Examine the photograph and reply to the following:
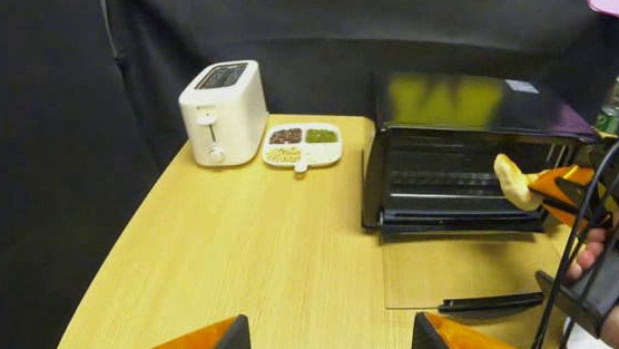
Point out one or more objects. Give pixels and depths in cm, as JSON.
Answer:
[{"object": "white toaster", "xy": [222, 112], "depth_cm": 55.8}, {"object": "wooden table", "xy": [258, 264], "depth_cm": 45.3}]

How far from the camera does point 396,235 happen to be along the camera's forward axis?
0.49m

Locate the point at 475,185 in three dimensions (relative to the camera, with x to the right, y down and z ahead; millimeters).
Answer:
(259, 20, 512)

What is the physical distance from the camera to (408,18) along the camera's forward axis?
2.332 ft

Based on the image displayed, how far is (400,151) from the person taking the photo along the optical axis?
40.4cm

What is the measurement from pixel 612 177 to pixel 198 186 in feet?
1.91

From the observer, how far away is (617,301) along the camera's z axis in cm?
17.0

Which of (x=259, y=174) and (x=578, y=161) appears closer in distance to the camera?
(x=578, y=161)

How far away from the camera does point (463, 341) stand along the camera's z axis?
0.11 metres

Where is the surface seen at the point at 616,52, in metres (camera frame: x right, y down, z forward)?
(0.790, -0.367, 0.617)

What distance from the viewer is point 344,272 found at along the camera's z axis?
441 millimetres

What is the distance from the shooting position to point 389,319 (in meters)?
0.38

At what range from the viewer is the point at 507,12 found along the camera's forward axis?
2.146 feet

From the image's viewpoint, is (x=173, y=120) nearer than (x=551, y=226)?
No

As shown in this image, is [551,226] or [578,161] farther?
[551,226]

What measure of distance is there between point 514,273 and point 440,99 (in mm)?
291

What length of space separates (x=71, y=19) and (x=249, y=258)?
663mm

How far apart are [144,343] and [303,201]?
340 millimetres
